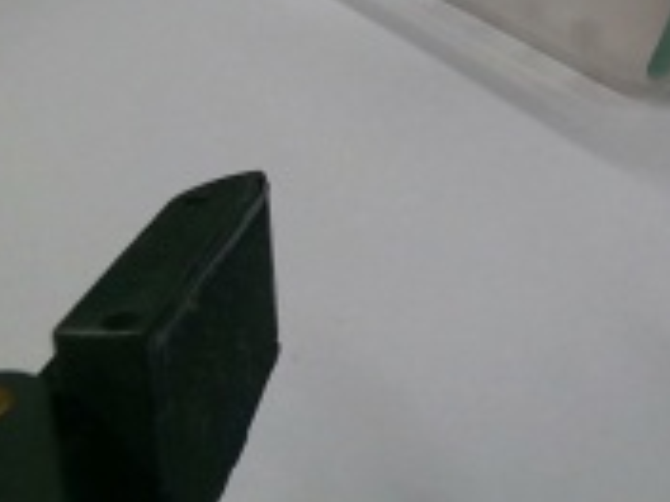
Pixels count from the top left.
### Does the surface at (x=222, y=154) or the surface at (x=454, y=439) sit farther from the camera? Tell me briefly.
It would be the surface at (x=222, y=154).

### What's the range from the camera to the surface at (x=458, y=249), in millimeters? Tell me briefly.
That's 207 mm.

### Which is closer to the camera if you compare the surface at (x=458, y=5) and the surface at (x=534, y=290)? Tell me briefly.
The surface at (x=534, y=290), I think.

